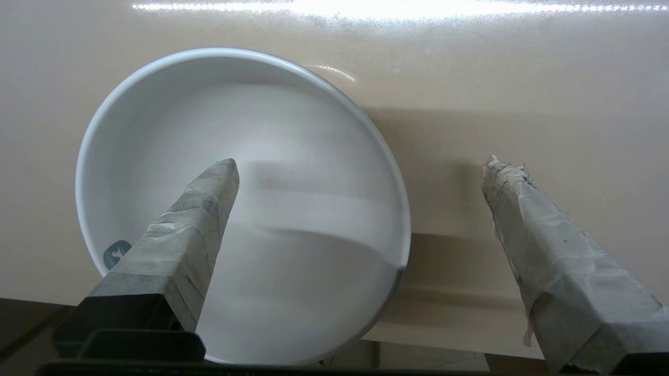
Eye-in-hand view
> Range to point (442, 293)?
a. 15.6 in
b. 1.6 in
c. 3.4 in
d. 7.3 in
d
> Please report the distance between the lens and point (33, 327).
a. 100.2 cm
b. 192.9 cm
a
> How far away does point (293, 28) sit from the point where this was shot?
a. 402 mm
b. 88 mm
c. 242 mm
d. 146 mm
d
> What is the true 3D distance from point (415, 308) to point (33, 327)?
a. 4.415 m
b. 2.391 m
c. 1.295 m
c
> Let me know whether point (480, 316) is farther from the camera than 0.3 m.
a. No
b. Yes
a
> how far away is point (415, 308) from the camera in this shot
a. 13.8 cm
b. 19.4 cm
b
